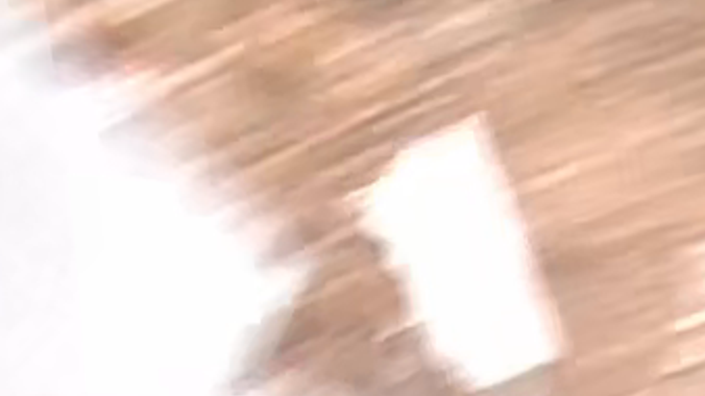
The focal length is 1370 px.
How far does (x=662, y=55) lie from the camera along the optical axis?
0.611m

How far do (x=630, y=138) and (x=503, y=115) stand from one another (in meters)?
0.057

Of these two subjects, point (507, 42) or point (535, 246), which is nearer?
point (535, 246)

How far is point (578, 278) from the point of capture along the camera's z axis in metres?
0.549

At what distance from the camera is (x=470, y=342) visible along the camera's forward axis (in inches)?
21.34

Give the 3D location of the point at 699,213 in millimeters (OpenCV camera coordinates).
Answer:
(145, 6, 561)

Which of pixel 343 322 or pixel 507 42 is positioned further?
pixel 507 42

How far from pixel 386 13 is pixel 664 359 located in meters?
0.220

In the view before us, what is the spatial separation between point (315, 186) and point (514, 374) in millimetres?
129

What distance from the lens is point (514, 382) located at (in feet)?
1.735

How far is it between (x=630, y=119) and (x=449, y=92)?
3.26 inches

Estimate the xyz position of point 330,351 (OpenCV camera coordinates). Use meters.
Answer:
(-0.009, 0.062, 0.552)

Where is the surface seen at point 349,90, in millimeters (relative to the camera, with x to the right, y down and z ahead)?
(-1, -49, 632)

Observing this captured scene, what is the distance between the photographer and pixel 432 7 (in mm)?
645

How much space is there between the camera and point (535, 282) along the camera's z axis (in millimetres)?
550

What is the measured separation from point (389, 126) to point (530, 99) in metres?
0.065

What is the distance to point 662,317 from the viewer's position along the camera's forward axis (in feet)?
1.759

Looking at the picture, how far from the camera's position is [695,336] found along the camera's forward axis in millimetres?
531

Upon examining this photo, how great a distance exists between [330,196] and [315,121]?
0.043m

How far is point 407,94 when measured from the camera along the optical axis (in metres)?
0.622
